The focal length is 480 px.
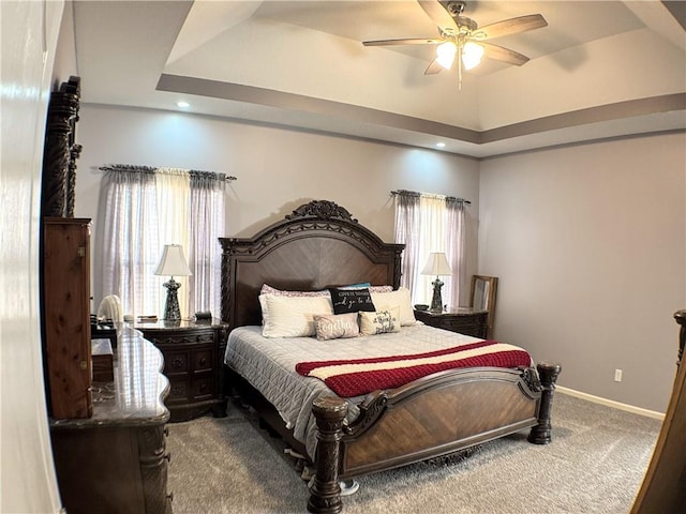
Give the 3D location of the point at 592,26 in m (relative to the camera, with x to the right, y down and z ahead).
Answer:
(2.01, -1.86, 3.88)

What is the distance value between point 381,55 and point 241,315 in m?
2.80

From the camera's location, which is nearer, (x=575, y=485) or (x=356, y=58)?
(x=575, y=485)

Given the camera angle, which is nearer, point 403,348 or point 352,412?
point 352,412

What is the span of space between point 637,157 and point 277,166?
3.52m

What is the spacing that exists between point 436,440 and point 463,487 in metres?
0.31

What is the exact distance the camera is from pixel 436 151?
5.89 meters

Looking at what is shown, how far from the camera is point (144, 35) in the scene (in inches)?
113

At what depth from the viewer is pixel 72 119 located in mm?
2154

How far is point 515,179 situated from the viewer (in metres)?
5.79

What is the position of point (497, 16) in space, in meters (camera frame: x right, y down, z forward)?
(1.25, -1.94, 3.88)

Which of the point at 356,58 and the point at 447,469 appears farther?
the point at 356,58

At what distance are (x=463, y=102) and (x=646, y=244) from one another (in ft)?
7.62

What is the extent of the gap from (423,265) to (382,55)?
2443mm

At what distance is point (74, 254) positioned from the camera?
1662mm

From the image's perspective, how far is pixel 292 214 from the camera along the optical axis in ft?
15.9

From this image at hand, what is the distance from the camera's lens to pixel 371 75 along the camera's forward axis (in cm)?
459

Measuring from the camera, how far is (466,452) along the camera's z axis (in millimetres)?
3414

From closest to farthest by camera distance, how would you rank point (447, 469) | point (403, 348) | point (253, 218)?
point (447, 469), point (403, 348), point (253, 218)

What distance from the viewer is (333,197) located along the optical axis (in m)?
5.18

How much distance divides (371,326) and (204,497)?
2.04 m

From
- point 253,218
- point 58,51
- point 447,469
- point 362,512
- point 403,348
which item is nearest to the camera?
point 58,51

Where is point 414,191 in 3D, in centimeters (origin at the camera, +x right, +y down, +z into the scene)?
(85, -78, 572)
